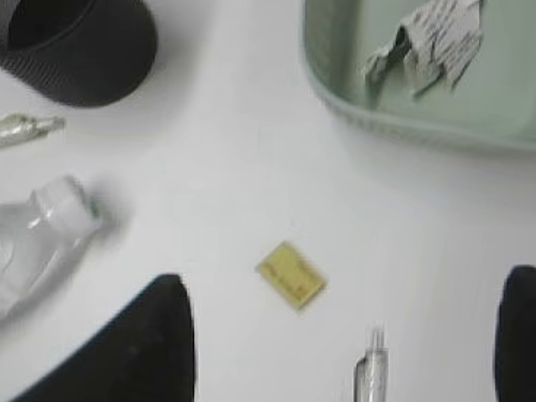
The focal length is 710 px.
1. How far is the pen @ 371,370 laterally from where the fingertips are, in cm?
1.4 cm right
2. gripper axis vs the small yellow eraser @ 292,277: inside 5 cm? True or false?
false
3. How far does the hand need to go straight ahead to be even with the small yellow eraser @ 292,277, in cm?
22.0 cm
